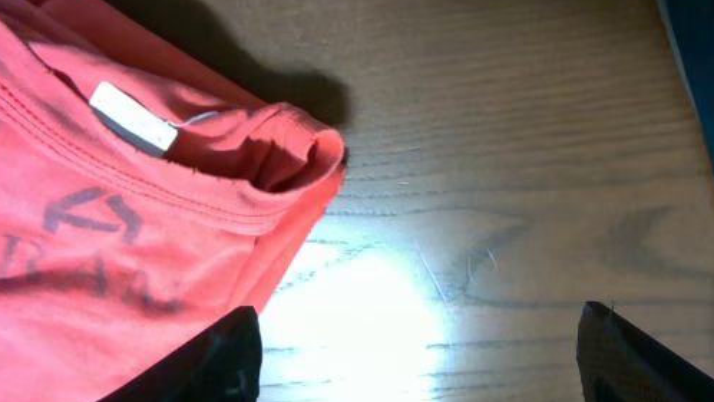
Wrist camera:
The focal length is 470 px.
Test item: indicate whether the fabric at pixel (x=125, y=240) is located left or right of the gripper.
For the fabric at pixel (x=125, y=240), it's left.
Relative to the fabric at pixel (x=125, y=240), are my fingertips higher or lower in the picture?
The fingertips are lower in the picture.
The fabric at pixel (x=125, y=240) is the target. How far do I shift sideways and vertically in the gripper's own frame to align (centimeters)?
It's 14.1 cm left and 5.2 cm down.
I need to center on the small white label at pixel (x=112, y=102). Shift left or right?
Left, I think.
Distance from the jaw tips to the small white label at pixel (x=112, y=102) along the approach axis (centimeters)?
About 10.6 cm, forward only.
